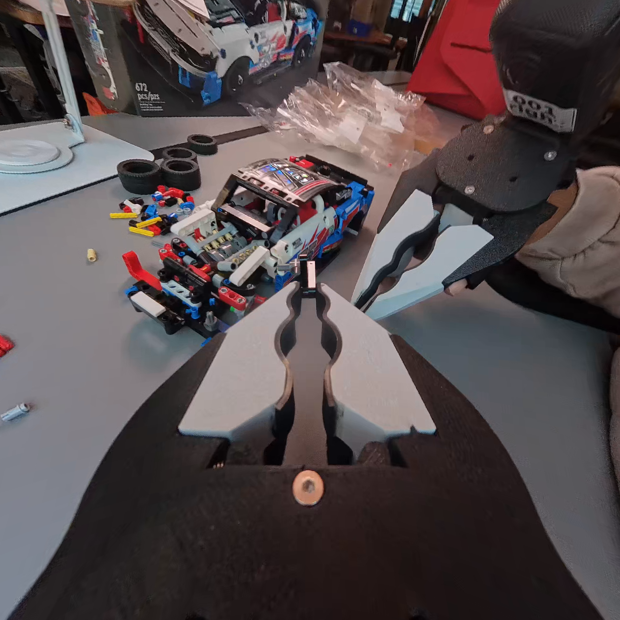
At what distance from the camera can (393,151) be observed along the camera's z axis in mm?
487

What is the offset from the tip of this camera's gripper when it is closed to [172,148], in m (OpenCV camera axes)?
(-0.188, -0.207, 0.203)

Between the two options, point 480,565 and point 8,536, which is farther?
point 8,536

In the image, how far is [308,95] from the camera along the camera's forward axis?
17.96 inches

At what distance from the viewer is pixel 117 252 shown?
236 mm

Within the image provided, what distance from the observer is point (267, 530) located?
4.5cm

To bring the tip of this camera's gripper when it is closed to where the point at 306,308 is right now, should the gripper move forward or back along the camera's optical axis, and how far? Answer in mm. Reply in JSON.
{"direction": "forward", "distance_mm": 81}

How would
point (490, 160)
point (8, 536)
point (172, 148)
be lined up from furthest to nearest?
point (172, 148) → point (490, 160) → point (8, 536)

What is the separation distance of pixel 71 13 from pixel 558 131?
23.89 inches

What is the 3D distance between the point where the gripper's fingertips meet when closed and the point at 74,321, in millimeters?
173

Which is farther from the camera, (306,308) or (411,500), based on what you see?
(306,308)

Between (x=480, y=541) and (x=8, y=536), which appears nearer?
(x=480, y=541)

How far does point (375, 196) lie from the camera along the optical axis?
0.41 meters

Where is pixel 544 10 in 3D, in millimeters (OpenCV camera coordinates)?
(85, -108, 94)

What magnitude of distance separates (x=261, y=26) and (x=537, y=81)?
554 millimetres

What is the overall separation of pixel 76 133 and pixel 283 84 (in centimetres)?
40.6

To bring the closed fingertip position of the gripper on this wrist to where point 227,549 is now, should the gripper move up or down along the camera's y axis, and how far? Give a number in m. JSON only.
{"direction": "down", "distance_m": 0.054}

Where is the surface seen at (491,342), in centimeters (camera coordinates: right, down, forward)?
(17.1, 3.0, 24.5)

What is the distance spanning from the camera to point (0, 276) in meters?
0.20

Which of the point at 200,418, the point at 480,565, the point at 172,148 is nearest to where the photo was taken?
the point at 480,565

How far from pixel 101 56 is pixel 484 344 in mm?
649

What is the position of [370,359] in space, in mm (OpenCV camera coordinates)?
(20, 16, 85)

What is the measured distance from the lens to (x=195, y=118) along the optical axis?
19.00 inches

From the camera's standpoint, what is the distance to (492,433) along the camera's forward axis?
0.06m

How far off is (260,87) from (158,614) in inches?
27.33

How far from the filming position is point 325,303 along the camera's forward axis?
0.12 m

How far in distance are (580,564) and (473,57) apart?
103.5 cm
